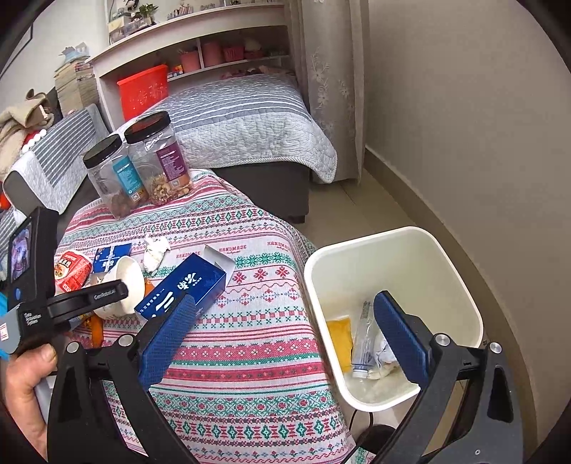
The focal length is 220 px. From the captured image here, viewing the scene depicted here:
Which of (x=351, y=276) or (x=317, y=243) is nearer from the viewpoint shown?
(x=351, y=276)

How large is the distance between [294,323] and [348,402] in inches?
4.36

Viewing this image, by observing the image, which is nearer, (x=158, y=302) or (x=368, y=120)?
(x=158, y=302)

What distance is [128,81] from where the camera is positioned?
45.8 cm

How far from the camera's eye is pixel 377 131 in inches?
29.15

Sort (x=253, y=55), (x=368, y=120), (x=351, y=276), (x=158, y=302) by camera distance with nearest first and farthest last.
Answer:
(x=158, y=302), (x=351, y=276), (x=368, y=120), (x=253, y=55)

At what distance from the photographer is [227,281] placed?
0.898ft

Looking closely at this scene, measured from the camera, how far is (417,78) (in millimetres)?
442

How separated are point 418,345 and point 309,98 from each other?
656 mm

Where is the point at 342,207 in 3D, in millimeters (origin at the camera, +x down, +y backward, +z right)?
(-87, -730, 191)

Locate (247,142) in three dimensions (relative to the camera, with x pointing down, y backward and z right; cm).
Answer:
(-19.3, -43.8, -8.3)

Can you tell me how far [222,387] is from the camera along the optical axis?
0.19 metres

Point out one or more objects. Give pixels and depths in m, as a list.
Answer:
- white bin [393,250]: 0.331 m

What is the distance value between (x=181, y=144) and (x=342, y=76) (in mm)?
467

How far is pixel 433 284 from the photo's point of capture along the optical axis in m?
0.30

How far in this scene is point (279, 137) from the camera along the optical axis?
0.43 metres

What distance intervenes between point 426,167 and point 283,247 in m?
0.55

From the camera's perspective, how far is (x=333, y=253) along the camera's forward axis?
301 millimetres
